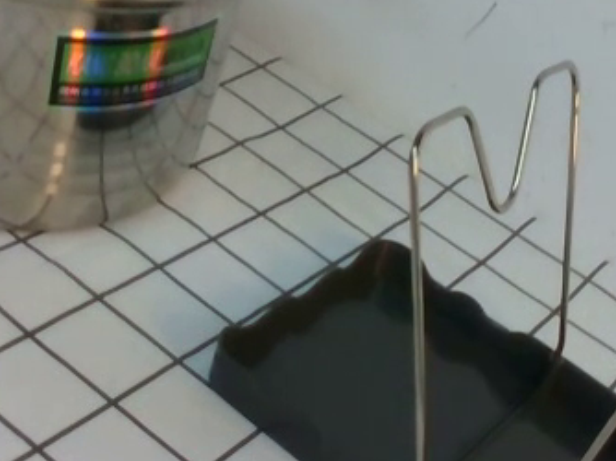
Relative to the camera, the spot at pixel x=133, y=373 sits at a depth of 46.6 centimetres.
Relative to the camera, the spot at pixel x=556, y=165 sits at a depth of 65.6 centimetres.
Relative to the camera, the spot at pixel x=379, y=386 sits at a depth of 50.5 centimetres.
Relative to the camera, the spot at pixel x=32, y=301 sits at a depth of 48.3 centimetres.
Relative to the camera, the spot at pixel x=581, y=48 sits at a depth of 62.3 centimetres.
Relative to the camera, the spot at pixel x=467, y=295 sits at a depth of 55.4 centimetres.
